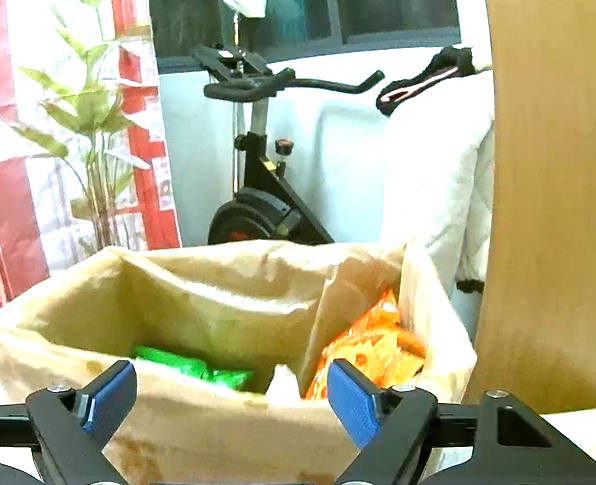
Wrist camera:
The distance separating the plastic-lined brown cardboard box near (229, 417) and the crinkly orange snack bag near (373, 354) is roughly 112 mm.
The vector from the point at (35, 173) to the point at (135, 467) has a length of 896 mm.
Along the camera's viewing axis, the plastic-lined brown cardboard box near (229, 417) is 191 mm out.
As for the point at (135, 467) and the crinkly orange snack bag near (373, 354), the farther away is the crinkly orange snack bag near (373, 354).
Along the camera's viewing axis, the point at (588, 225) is 449 mm out.
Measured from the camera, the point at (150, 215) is 1136 mm away.
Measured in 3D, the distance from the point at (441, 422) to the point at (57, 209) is 1060 mm.
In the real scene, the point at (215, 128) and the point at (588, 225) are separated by 1448 mm, point to point.
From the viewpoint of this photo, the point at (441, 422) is 87 mm away.
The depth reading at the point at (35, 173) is 882 mm.
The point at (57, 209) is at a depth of 939 mm.
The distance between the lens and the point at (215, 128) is 1650 mm.
